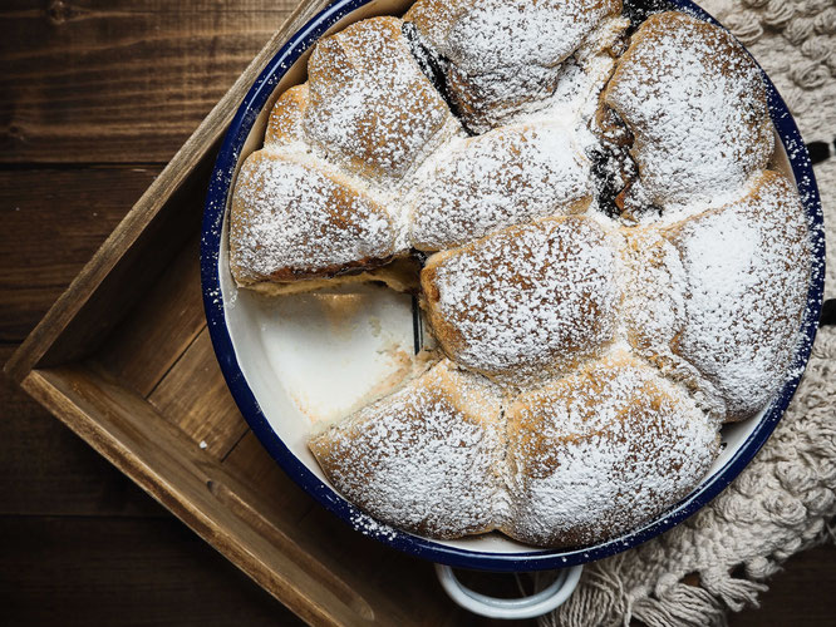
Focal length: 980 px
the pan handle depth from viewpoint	441 millimeters
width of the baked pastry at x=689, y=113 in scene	80 millimeters
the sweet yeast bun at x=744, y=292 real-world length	102 millimeters
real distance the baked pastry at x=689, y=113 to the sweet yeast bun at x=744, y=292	77 millimeters
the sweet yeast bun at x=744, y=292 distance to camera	399 millimeters
